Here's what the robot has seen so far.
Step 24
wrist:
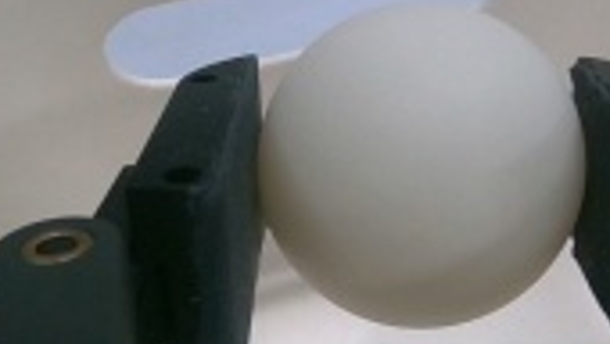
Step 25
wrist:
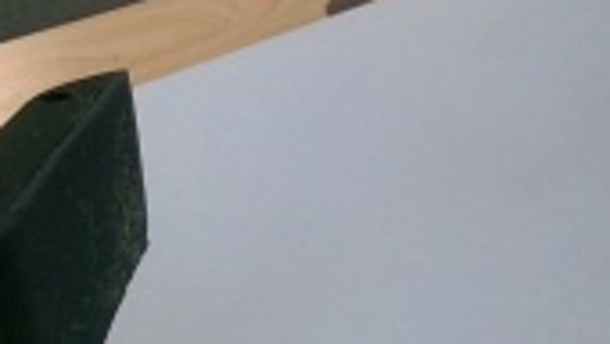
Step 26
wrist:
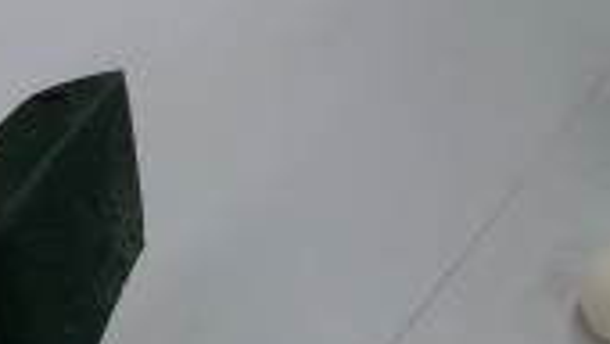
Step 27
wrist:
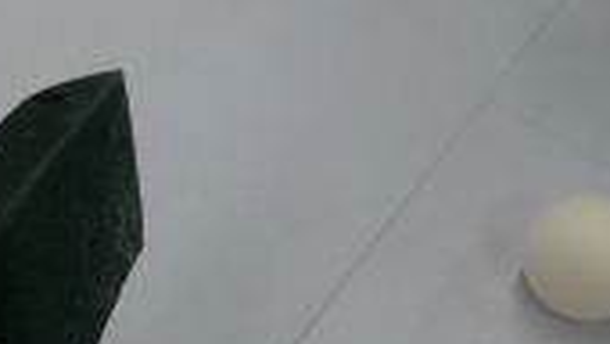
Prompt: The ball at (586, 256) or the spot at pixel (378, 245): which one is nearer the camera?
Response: The ball at (586, 256).

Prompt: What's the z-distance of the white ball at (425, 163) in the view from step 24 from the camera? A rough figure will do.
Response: About 4 inches.

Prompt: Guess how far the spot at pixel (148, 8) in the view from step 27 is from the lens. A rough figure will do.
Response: About 13 inches.

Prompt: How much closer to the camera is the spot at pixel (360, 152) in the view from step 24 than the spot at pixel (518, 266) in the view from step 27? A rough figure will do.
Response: 6 inches.

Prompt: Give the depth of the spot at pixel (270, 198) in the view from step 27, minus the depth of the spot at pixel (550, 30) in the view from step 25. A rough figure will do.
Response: -12 inches.

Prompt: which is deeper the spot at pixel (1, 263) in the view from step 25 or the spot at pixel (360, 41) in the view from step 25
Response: The spot at pixel (360, 41) in the view from step 25.

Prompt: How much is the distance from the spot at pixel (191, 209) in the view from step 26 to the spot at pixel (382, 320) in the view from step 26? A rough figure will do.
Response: About 3 inches.

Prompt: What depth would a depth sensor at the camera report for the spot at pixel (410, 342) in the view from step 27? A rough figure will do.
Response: About 9 inches.

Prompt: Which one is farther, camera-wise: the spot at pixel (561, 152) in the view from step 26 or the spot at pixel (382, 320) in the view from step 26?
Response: The spot at pixel (561, 152) in the view from step 26.

